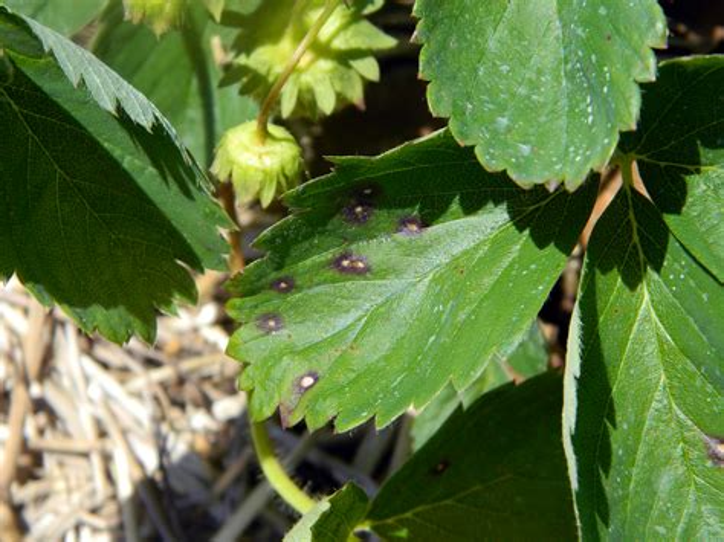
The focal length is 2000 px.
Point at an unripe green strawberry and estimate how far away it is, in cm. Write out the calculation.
Position in the image: (258, 162)
Opposite edges: (217, 154), (303, 171)
Apparent size = sqrt((303 - 217)^2 + (171 - 154)^2) = 88 px
Real size ≈ 1.6 cm
Distance = focal length * real size / apparent size = 2000 * 1.6 / 88 = 36.4 cm
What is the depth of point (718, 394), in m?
0.335
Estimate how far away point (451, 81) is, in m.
0.326
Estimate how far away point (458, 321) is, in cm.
34.1
